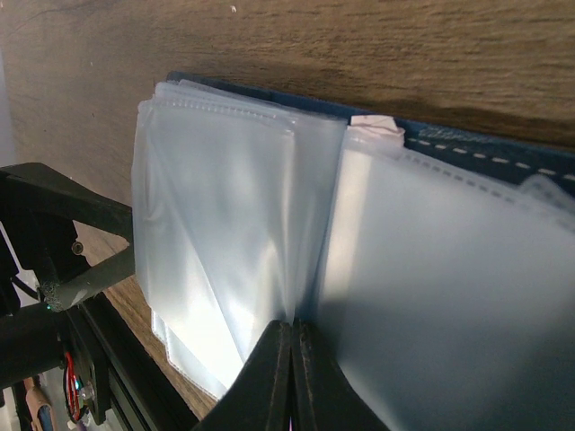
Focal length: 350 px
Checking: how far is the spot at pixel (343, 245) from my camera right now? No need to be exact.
7 centimeters
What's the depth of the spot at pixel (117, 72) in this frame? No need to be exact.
17 centimeters
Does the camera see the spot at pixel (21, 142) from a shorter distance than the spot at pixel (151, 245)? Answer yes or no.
no
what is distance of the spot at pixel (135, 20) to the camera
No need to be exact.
15 centimeters
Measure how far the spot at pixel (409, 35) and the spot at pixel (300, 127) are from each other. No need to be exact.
3 centimeters
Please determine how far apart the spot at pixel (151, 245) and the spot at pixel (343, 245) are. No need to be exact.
8 centimeters
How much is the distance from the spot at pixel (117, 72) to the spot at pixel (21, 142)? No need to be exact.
34 centimeters
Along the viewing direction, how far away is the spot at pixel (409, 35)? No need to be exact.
7 centimeters
